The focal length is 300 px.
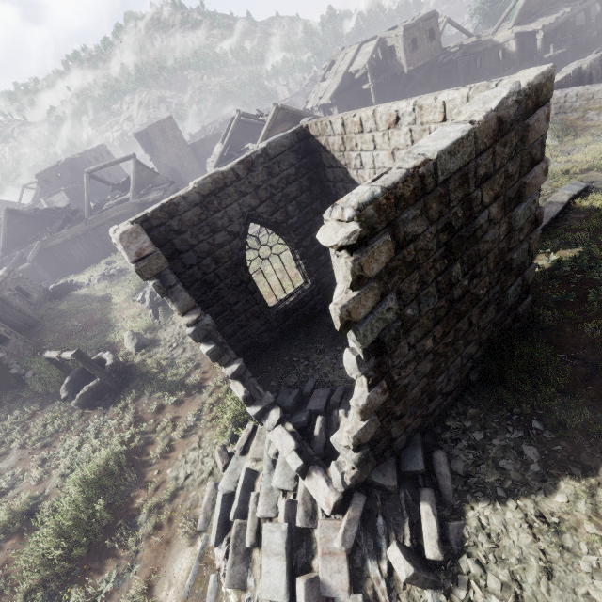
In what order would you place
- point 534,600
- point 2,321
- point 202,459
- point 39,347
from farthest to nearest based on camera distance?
point 2,321, point 39,347, point 202,459, point 534,600

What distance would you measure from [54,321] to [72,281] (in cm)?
433

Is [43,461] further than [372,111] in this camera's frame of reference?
Yes

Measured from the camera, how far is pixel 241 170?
771 centimetres

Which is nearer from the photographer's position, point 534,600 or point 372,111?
point 534,600

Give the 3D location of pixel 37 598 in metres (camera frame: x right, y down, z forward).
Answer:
(-5.01, 5.65, 5.71)

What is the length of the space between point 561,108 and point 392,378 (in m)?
19.8

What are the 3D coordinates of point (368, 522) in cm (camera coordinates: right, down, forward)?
(106, 350, 476)

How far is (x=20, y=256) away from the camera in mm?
26219

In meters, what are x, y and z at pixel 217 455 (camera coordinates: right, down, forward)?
(-1.88, 3.50, 6.81)

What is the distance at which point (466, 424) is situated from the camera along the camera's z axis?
5.75m

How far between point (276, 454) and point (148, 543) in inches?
128

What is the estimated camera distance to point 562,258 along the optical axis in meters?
7.68

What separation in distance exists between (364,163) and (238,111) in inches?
954

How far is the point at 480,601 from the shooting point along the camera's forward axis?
12.9ft

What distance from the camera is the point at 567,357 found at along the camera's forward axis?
577 cm

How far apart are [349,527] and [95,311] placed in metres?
16.9

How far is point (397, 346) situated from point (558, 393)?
3.32m

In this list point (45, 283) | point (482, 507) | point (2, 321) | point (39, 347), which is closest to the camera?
point (482, 507)

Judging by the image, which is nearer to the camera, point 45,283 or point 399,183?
point 399,183

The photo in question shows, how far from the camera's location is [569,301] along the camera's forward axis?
22.0 feet

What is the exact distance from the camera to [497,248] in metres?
4.96

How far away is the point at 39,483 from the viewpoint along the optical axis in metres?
7.92
